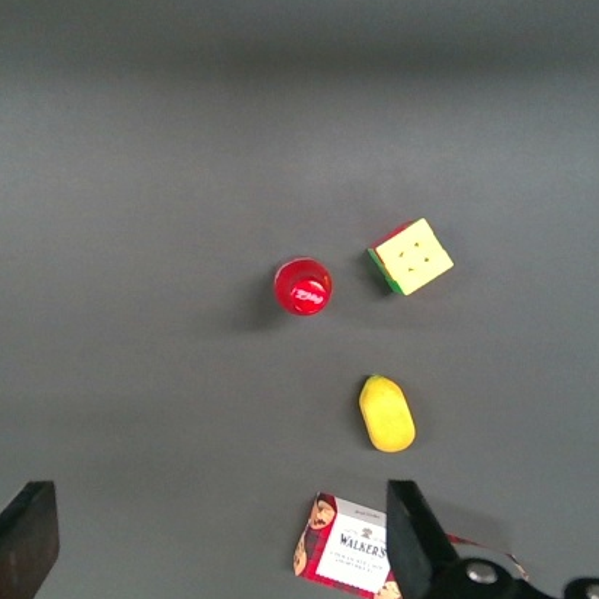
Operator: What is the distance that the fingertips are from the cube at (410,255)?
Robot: The straight-line distance between the gripper tips and the cube at (410,255) is 441 mm.
